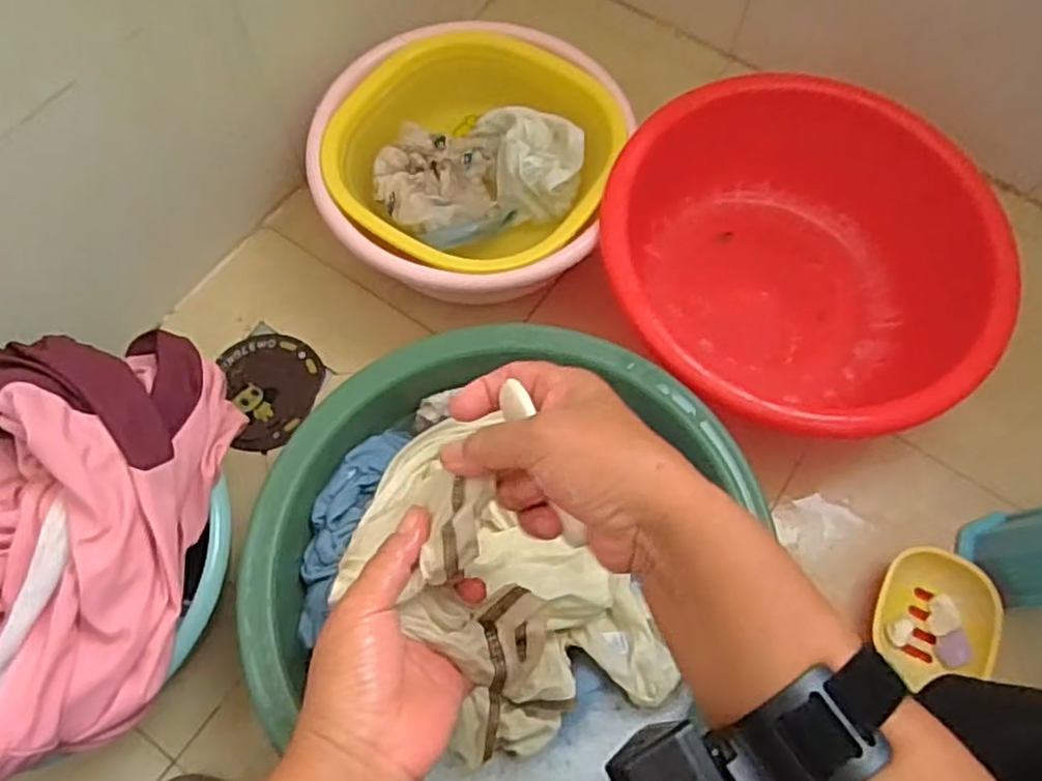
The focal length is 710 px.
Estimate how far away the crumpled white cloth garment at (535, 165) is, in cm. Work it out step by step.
Endpoints: (524, 106), (524, 224)
Physical size ≈ 11.6 cm
Apparent size = 224 - 106 = 118 px
Distance from the camera = focal length * physical size / apparent size = 710 * 11.6 / 118 = 69.8 cm
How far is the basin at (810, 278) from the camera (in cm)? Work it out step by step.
Endpoints: (601, 254), (1019, 254)
Physical size ≈ 40.5 cm
Apparent size = 1019 - 601 = 418 px
Distance from the camera = focal length * physical size / apparent size = 710 * 40.5 / 418 = 68.8 cm
